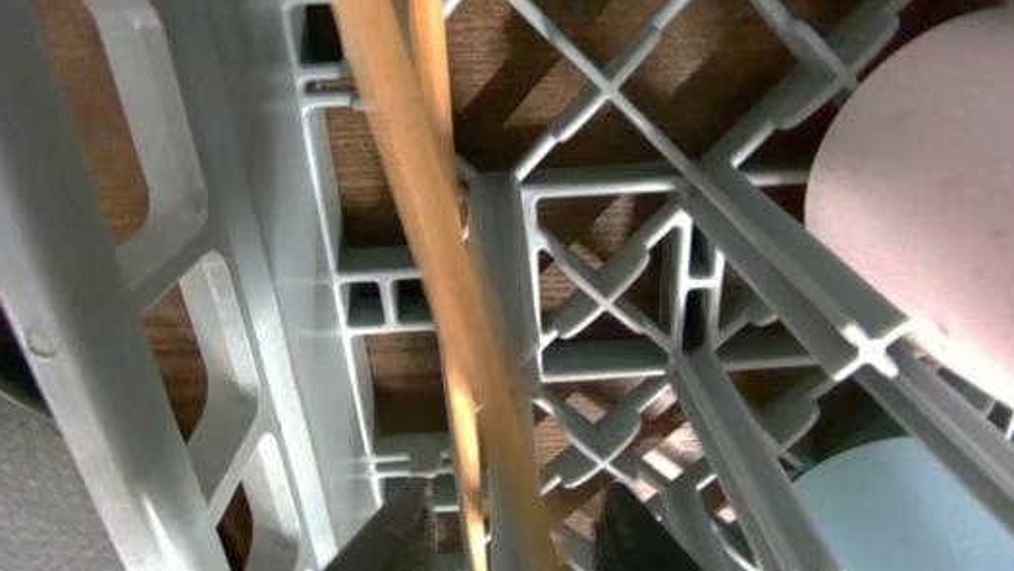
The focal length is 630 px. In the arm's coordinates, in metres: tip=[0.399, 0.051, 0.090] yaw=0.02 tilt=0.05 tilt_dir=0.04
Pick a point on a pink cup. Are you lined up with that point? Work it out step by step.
Pink cup: pixel (999, 188)
Going straight down, the gripper lands at: (497, 271)
Error right in the picture ≈ 0.082 m
Error up in the picture ≈ 0.043 m
Picture right, in the arm's axes = (cos(yaw), sin(yaw)) = (cos(0.02), sin(0.02)) = (1.000, 0.020)
Picture up, in the arm's axes = (-sin(yaw), cos(yaw)) = (-0.020, 1.000)
Move = error right × picture right + error up × picture up = 0.082 × (1.000, 0.020) + 0.043 × (-0.020, 1.000) = (0.081, 0.045) m
Target = tip + move = (0.399, 0.051) + (0.081, 0.045) = (0.480, 0.096) m
Distance to move = √(0.081² + 0.045²) = 0.093 m
Lined up (within 0.02 m)? 0.093 ≥ 0.02, so no
